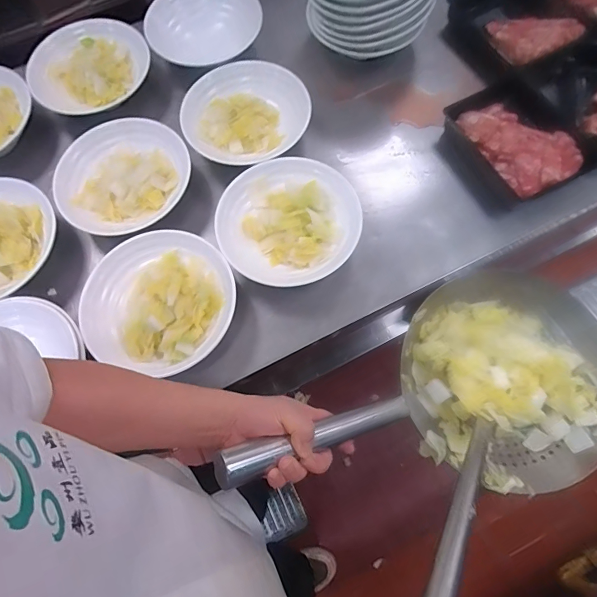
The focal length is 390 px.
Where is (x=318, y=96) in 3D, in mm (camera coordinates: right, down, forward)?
(37, -377, 723)

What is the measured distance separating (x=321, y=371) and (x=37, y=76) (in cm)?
97.0

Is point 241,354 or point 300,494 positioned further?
point 300,494

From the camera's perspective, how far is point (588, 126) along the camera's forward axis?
2.156 ft

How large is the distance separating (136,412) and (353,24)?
67.3 centimetres

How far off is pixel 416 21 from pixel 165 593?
0.838 meters

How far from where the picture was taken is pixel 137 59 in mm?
701

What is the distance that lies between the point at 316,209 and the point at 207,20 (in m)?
0.475

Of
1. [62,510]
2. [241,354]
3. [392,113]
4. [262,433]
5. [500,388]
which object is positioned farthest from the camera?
[392,113]

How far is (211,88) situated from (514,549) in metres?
1.456

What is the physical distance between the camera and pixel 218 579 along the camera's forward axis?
0.273 meters

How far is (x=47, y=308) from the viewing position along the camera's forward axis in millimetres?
562

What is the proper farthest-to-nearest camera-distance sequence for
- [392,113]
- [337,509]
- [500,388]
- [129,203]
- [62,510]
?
[337,509] → [392,113] → [129,203] → [500,388] → [62,510]

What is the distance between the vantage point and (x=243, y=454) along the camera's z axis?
14.46 inches

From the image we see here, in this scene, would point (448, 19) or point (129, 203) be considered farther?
point (448, 19)

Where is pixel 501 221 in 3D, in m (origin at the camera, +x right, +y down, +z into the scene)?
(0.331, -0.126, 0.632)

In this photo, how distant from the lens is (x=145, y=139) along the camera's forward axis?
0.683 meters

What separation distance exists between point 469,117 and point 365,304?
1.250 feet

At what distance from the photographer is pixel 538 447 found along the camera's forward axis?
49.5 cm

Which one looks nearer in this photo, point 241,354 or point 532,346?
point 532,346

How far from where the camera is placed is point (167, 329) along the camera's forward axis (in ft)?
1.803

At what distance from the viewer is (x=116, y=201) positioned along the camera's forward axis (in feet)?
2.092

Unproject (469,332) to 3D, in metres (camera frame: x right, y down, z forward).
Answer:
(0.220, 0.044, 0.497)
